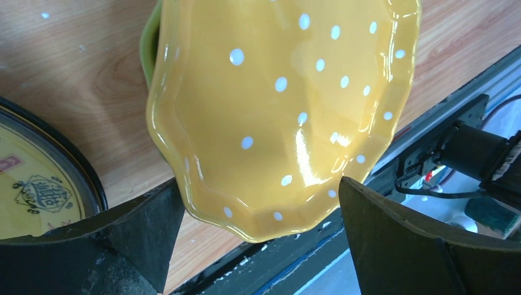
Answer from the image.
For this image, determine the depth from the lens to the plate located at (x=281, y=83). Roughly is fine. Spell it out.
Fifteen centimetres.
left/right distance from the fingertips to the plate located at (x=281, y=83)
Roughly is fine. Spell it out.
One centimetre right.
